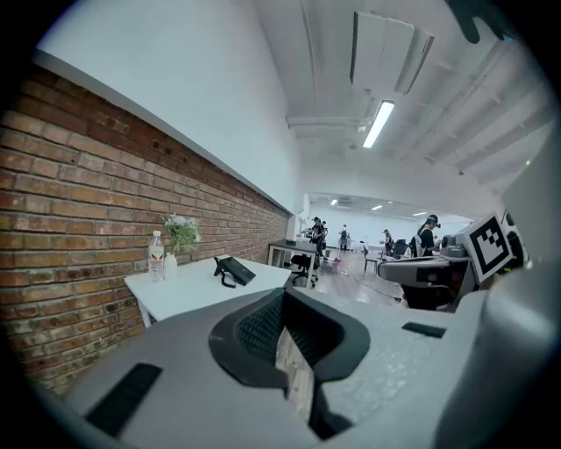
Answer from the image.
From this vantage point, how far off is the point at [188, 175]?

0.69 metres.

Can the camera see the telephone right now?

Yes.

In this image, which is closer: the point at [346, 155] or the point at [201, 145]?

The point at [201, 145].

